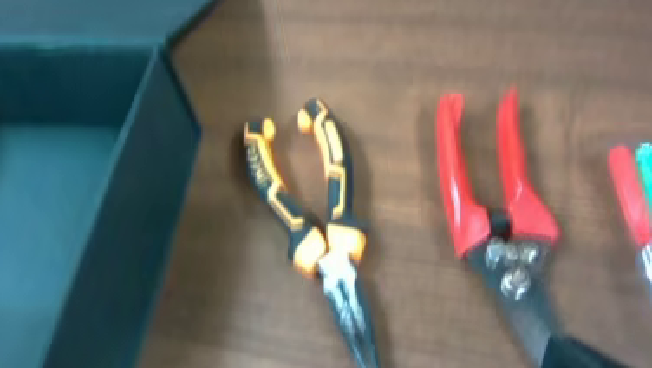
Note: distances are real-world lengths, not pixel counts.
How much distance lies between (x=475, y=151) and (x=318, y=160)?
91 mm

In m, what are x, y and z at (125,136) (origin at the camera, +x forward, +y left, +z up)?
(0.267, 0.098, 0.023)

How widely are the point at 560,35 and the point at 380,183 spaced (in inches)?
6.20

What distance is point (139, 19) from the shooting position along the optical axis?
1.082 feet

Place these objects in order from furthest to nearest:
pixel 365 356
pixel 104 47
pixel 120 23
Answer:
pixel 120 23, pixel 104 47, pixel 365 356

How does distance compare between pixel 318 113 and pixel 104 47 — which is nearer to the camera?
pixel 104 47

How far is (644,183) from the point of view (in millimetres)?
301

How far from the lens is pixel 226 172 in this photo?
1.128ft

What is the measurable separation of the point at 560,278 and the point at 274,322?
0.474 feet

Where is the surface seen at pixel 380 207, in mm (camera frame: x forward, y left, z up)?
(322, -30, -13)

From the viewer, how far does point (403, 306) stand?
0.963 ft

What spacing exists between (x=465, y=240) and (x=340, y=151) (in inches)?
3.26

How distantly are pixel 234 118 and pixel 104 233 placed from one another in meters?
0.136

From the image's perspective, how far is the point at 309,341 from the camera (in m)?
0.289

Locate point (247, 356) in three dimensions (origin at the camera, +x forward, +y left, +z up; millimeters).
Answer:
(287, 41, -87)

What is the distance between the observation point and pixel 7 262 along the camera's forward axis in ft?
1.063

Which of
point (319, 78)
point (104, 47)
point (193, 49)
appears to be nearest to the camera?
point (104, 47)

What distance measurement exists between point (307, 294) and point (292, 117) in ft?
0.386

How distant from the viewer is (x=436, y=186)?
1.067ft

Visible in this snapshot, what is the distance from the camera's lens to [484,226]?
0.295 meters

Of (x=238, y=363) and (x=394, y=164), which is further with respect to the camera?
(x=394, y=164)

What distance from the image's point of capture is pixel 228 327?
0.296 metres
